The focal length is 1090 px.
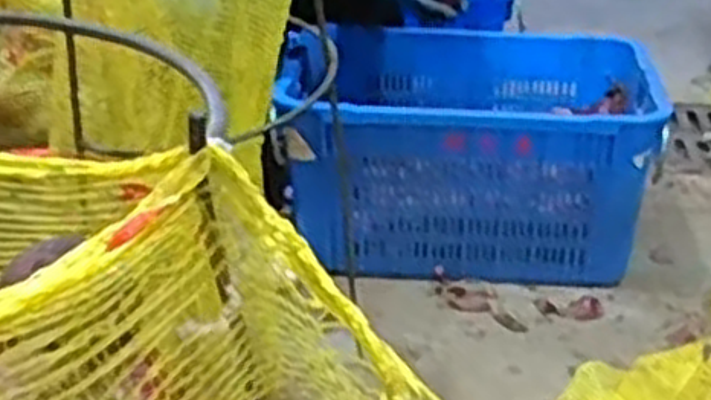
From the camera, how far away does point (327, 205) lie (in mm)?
1742

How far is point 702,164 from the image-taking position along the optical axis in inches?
92.44

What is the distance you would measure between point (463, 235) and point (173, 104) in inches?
27.33

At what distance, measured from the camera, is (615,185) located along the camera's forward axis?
1715 millimetres

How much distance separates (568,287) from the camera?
179.7cm

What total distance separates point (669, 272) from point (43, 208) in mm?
1507

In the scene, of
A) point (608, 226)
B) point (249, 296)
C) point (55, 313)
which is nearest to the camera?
point (55, 313)

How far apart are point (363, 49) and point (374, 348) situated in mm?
1622

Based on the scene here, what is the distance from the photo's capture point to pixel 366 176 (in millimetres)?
1720

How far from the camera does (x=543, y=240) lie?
5.811 feet

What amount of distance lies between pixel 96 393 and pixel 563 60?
171.0cm

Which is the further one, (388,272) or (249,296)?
(388,272)

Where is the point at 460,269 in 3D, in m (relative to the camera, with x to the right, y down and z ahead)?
(0.173, 0.115, 1.791)

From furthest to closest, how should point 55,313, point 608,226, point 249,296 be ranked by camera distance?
1. point 608,226
2. point 249,296
3. point 55,313

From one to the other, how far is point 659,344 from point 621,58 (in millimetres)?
613

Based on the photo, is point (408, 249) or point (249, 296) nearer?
point (249, 296)

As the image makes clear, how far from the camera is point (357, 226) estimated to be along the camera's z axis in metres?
1.757

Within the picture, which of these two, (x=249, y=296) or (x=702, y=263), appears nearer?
(x=249, y=296)

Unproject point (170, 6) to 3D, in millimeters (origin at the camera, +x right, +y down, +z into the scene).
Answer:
(-196, -206, 1204)

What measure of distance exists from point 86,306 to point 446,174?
1.285m

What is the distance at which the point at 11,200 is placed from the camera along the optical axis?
23.08 inches

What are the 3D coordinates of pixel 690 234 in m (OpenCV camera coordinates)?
(0.637, 0.065, 2.034)

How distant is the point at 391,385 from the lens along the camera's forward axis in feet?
1.553
